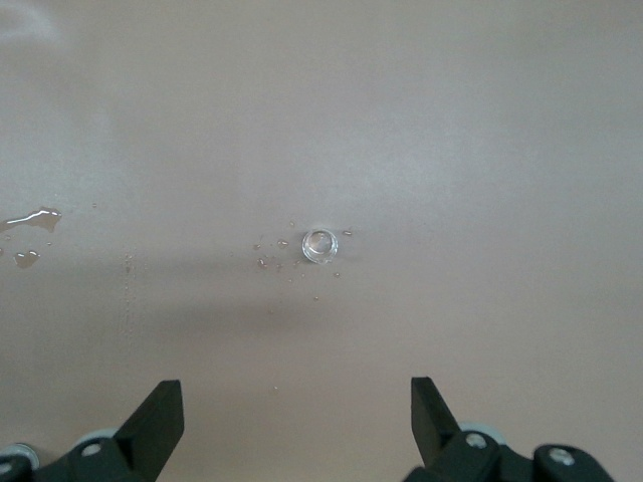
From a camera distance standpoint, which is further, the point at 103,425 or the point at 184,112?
the point at 103,425

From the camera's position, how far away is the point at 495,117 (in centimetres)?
61.2

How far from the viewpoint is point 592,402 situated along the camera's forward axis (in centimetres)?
65.7

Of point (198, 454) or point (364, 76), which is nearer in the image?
point (364, 76)

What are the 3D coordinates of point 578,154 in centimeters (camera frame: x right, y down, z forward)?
(40.8, -14.2, 61.8)

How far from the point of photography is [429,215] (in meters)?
0.625

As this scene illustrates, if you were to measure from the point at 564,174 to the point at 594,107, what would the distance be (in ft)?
0.370

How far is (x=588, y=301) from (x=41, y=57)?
958 mm

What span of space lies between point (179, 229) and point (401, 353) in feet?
1.366

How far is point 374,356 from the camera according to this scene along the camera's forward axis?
0.646m

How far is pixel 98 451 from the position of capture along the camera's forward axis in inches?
4.01

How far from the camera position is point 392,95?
1.992 feet

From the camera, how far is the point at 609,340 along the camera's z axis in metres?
0.646

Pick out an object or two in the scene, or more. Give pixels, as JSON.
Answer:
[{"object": "small clear glass", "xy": [320, 245]}]

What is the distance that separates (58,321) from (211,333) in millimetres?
254

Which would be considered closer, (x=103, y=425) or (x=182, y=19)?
(x=182, y=19)

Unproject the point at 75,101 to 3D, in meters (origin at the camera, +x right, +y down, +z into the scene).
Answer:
(-0.389, -0.221, 0.604)

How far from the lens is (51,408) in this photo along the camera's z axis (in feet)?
2.135
